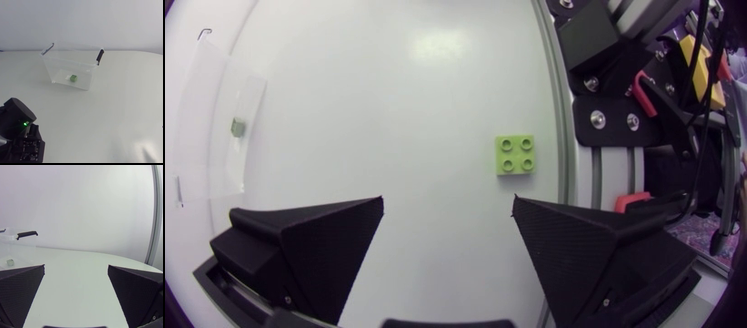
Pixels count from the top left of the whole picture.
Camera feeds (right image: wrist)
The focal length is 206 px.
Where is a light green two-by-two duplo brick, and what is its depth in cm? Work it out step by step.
Pixel: (515, 154)
Edge pixels: (514, 135), (516, 174)
Apparent span = sqrt((516 - 514)^2 + (174 - 135)^2) = 39 px
True span ≈ 3.2 cm
Depth = focal length * true span / apparent span = 206 * 3.2 / 39 = 16.9 cm
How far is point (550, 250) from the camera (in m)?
0.067
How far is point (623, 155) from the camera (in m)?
0.122
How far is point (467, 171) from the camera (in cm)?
18.1
